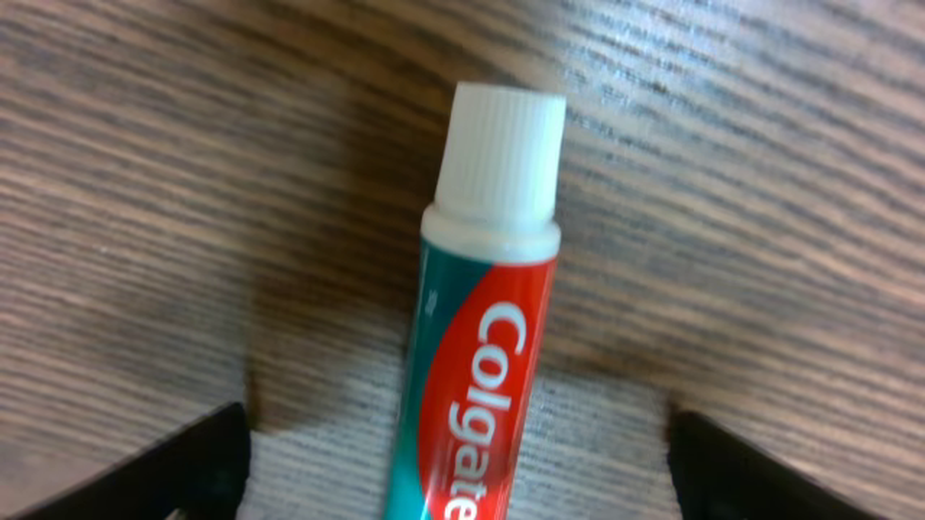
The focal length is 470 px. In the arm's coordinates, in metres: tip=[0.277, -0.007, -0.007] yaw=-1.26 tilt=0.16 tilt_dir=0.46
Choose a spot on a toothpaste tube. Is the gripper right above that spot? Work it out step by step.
Toothpaste tube: pixel (489, 230)
Spot straight below the gripper: (459, 427)
Error right in the picture ≈ 0.004 m
Error up in the picture ≈ 0.046 m
Picture right, in the arm's axes = (cos(yaw), sin(yaw)) = (cos(-1.26), sin(-1.26)) = (0.306, -0.952)
Picture up, in the arm's axes = (-sin(yaw), cos(yaw)) = (0.952, 0.306)
Move = error right * picture right + error up * picture up = 0.004 * (0.306, -0.952) + 0.046 * (0.952, 0.306) = (0.045, 0.010) m
New position = tip + move = (0.277, -0.007) + (0.045, 0.010) = (0.322, 0.003) m
Distance to move = sqrt(0.045^2 + 0.010^2) = 0.046 m
Lined up (within 0.02 m)? 0.046 >= 0.02, so no
